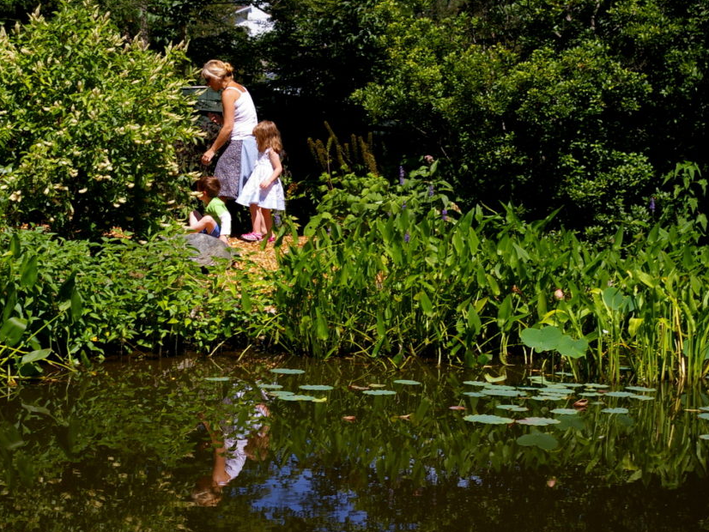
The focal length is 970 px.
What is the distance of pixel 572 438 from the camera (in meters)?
4.07

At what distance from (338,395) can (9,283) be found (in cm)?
172

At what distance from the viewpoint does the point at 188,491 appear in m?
3.27

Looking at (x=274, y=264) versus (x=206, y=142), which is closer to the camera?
(x=274, y=264)

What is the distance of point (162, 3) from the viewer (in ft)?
43.7

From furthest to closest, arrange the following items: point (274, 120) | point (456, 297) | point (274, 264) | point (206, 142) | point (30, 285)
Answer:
point (274, 120)
point (206, 142)
point (274, 264)
point (456, 297)
point (30, 285)

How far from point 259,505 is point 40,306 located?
8.03 feet

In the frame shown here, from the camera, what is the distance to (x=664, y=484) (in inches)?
138

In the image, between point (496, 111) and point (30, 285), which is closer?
point (30, 285)

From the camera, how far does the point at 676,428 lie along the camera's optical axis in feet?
14.1

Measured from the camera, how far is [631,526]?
3029 mm

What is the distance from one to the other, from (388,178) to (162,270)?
5934 mm

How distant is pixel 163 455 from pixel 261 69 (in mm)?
13894

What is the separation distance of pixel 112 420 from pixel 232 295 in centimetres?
179

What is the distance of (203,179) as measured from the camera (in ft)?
30.0

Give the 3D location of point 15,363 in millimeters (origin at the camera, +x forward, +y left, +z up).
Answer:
(4823, 1700, -489)

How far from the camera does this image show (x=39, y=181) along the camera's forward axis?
21.4ft

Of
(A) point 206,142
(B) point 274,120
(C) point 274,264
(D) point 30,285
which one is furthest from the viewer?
(B) point 274,120

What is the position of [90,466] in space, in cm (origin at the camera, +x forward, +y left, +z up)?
(353, 97, -73)

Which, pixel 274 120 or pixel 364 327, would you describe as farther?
pixel 274 120

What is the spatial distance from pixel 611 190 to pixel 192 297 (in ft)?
15.3

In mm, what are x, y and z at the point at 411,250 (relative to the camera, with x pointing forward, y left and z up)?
(5883, -346, 96)

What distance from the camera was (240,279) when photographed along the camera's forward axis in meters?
5.86
